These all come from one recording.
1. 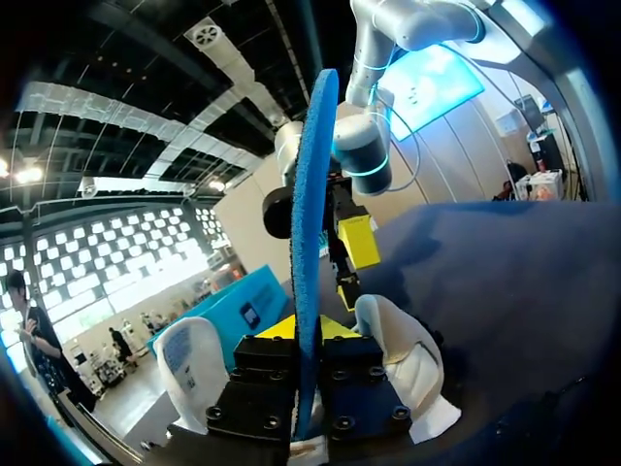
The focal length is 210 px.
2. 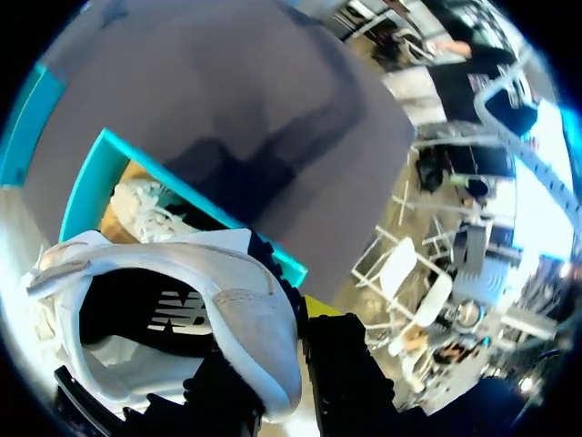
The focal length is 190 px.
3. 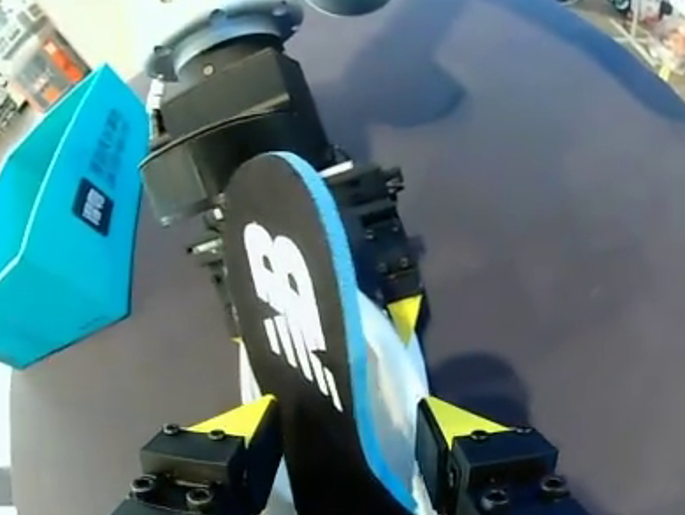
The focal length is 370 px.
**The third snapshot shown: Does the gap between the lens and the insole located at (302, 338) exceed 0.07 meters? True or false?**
True.

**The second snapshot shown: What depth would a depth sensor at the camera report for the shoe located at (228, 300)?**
0.07 meters.

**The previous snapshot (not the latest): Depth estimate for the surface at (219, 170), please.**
0.34 meters.

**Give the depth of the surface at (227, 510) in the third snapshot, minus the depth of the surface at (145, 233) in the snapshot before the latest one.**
-0.15 meters.

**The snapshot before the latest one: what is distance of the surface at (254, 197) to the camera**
0.38 meters.

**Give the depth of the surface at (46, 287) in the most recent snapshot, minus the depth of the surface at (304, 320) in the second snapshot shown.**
0.17 meters.

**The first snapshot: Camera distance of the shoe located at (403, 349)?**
0.09 meters.

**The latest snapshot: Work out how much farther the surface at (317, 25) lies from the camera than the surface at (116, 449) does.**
0.23 meters.

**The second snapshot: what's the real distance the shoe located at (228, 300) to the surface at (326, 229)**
0.40 meters.

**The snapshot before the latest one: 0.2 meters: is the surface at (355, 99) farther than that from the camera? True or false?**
True.

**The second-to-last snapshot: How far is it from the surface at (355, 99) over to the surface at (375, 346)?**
2.67 meters.

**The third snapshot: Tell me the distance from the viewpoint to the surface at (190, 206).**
0.13 meters.

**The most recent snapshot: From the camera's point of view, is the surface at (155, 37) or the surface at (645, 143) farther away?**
The surface at (645, 143).

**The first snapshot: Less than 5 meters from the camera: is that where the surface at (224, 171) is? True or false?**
False.

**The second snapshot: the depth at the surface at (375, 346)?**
1.97 meters.

